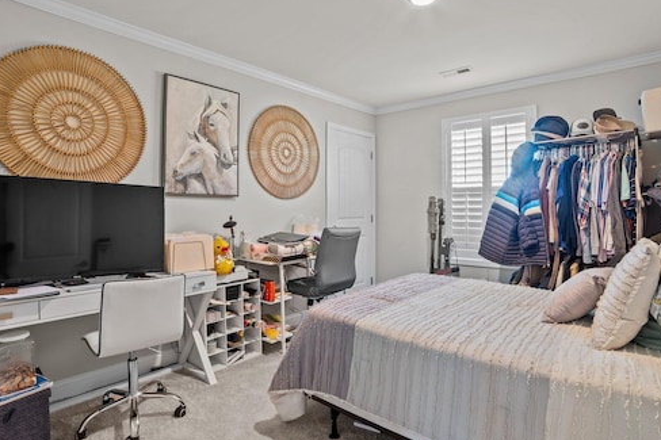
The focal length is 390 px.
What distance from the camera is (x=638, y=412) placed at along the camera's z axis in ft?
3.93

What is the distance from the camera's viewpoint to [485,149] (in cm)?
417

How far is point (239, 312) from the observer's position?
10.5ft

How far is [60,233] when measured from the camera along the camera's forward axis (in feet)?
7.96

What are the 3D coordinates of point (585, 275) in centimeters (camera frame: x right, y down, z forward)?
(125, 27, 188)

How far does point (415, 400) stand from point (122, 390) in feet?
6.34

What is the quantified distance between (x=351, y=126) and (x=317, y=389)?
11.2ft

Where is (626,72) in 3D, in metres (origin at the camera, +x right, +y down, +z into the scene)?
(2.64, -1.32, 3.33)

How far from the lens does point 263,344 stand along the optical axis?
142 inches

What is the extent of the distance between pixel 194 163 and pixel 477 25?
2.39 meters

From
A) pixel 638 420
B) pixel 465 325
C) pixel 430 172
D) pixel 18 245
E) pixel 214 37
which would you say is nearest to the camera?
pixel 638 420

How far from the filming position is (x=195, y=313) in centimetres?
298

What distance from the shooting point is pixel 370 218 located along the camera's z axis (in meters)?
5.06

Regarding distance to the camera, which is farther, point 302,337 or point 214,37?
point 214,37

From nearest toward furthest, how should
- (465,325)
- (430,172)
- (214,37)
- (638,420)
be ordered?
(638,420) → (465,325) → (214,37) → (430,172)

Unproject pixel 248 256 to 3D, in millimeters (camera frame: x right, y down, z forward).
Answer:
(-713, 315, 3464)

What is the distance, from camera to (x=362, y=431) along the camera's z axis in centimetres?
220

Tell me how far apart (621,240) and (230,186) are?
10.6 ft

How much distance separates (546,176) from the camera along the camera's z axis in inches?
133

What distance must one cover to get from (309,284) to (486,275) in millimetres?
2063

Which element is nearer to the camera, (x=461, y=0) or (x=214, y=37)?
(x=461, y=0)

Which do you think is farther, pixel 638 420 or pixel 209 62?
pixel 209 62

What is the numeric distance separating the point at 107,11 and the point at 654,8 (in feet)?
11.8
